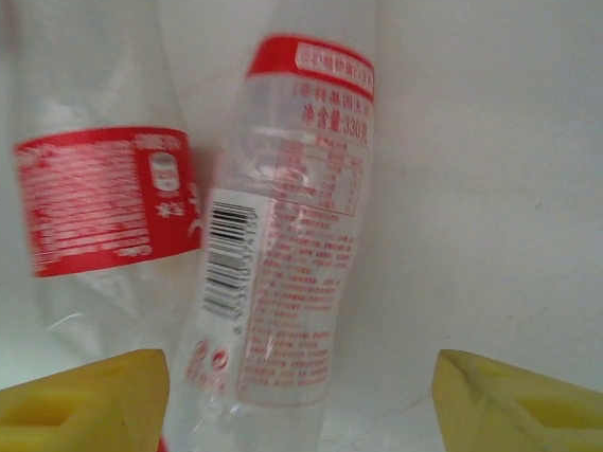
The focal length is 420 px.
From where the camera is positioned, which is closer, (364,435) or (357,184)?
(357,184)

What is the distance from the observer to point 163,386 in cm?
9.3

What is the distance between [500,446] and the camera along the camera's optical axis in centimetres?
6.6

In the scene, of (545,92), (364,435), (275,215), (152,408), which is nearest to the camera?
(152,408)

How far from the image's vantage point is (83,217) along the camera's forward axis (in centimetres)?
13.2

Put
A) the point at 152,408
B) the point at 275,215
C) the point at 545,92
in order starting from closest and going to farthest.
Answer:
the point at 152,408, the point at 275,215, the point at 545,92

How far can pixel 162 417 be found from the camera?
92 mm

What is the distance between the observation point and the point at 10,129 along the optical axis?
204 millimetres

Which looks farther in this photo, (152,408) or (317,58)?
(317,58)

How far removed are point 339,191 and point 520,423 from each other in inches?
3.26

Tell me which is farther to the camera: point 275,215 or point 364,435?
point 364,435

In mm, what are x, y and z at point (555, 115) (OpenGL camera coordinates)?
(96, 42, -157)

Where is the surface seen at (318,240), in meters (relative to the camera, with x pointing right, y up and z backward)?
(0.005, -0.005, -0.129)

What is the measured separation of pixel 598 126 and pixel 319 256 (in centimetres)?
11.7

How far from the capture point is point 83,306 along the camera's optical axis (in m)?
0.138

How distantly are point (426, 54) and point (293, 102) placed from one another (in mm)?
70

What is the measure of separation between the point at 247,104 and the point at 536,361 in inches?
5.83

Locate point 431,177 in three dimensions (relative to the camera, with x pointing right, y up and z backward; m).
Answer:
(0.052, 0.020, -0.168)

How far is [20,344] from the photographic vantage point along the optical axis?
213 millimetres

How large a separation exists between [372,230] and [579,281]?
0.081m

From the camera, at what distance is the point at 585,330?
16.1 cm

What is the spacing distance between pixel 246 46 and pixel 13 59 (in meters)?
0.121

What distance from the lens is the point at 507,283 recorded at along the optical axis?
165 mm
